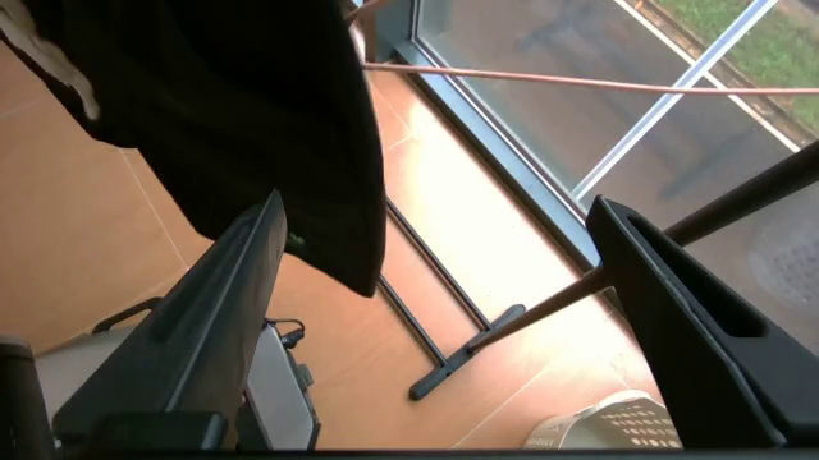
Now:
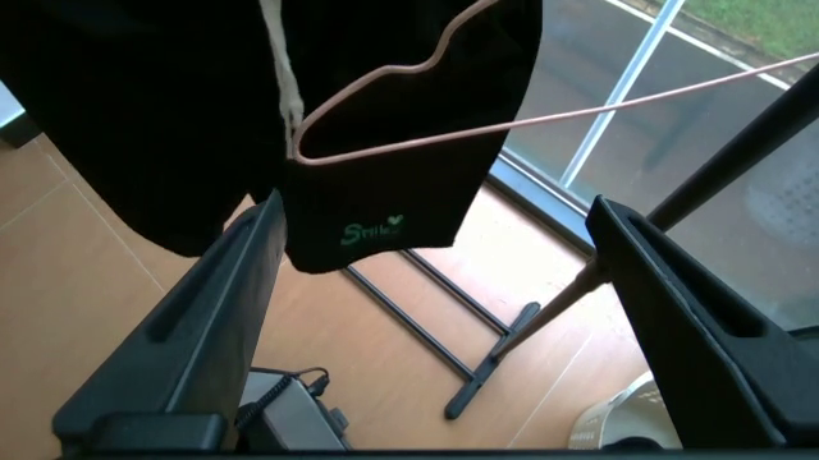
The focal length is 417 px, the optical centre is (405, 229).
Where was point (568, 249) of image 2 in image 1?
[564, 260]
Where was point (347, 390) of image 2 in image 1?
[320, 349]
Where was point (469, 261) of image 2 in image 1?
[464, 251]
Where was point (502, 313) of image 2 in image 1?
[486, 309]
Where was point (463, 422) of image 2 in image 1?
[426, 405]
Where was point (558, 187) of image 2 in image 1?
[569, 197]
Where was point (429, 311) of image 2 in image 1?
[416, 290]
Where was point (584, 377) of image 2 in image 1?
[552, 386]
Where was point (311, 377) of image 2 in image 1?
[287, 328]
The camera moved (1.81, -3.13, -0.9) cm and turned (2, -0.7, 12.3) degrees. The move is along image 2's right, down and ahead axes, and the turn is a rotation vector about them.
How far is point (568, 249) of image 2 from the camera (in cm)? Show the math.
Match in image 1: (564, 260)
Lens distortion: small
Corrected for the turn = (564, 260) rotated by (-2, 0.7, -12.3) degrees = (575, 239)
Shift in y = 239 − 249 = -10 px
Pixels from centre = 239 − 229 = 10 px
Depth = (focal length × move down − pixels from centre × move ahead) / shift = (417 × (-3.13) − 10 × (-0.9)) / (-10) = (-1305.21 − (-9)) / (-10) = -1296.21 / (-10) = 129.6 cm
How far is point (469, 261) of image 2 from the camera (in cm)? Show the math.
Match in image 1: (464, 251)
Lens distortion: small
Corrected for the turn = (464, 251) rotated by (-2, 0.7, -12.3) degrees = (474, 252)
Shift in y = 252 − 261 = -9 px, too small to triangulate
Depth by eye ≈ 129.0 cm
